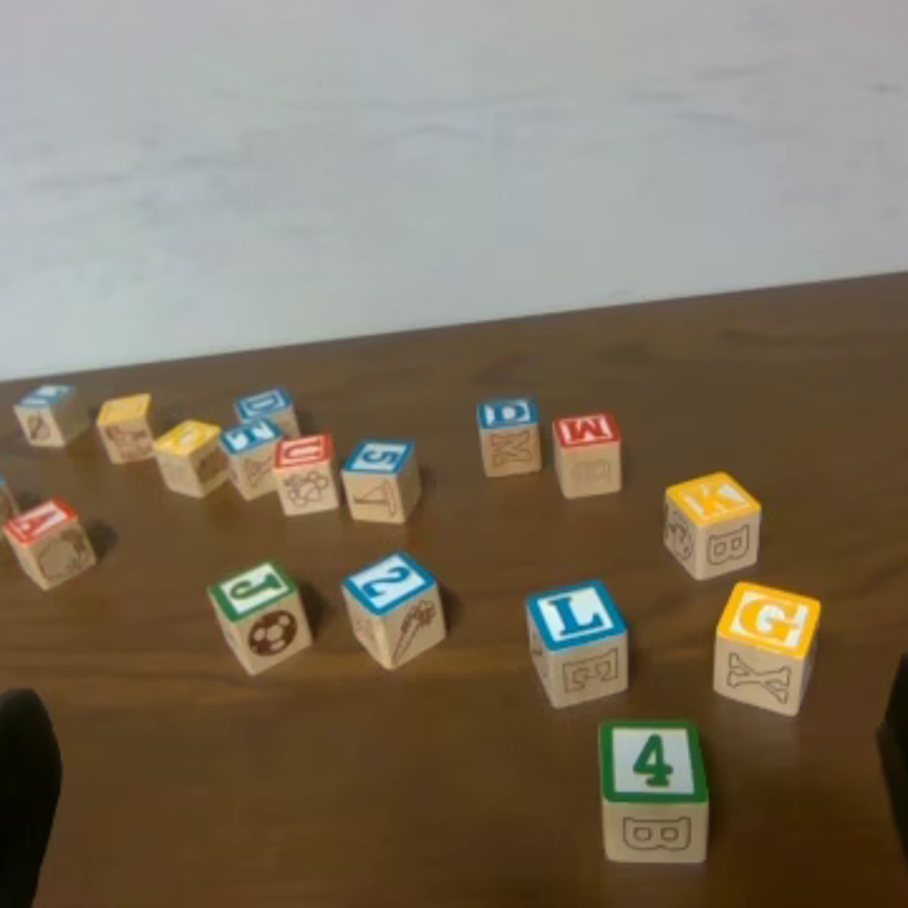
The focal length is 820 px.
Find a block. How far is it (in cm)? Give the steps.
Position in the image: (649, 752)
Edge pixels: (601, 791), (707, 791)
Apparent span = 707 - 601 = 106 px
True span ≈ 3.0 cm
Depth = focal length * true span / apparent span = 820 * 3.0 / 106 = 23.2 cm
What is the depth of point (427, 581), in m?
0.330
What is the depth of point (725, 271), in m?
0.608
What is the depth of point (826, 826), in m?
0.252
